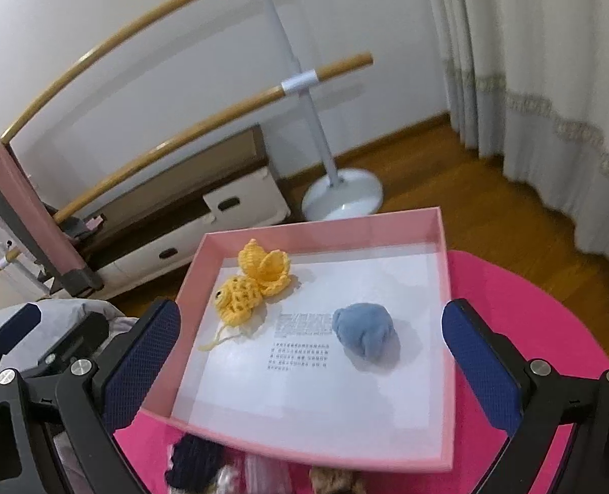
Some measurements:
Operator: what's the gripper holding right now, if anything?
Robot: nothing, it's empty
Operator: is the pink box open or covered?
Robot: The pink box is open at the top.
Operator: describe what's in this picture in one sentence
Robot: An open gripper faces a shallow pink box holding a yellow crocheted toy and a blue soft item, set on a bright pink surface in a room with wooden rails and a pale curtain.
Operator: Measured from the camera, is pixel <222, 266> farther than the pink box at <449, 409>? True or false?
Robot: True.
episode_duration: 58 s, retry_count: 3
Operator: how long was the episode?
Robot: The episode lasted 58 s.
